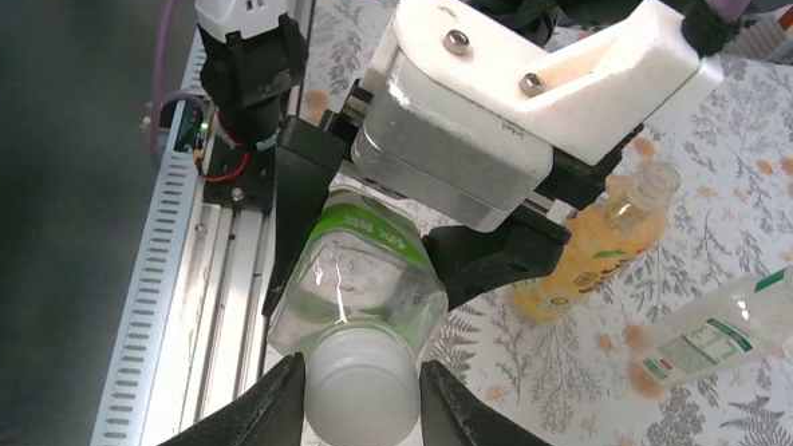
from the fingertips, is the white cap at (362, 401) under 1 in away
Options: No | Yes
Yes
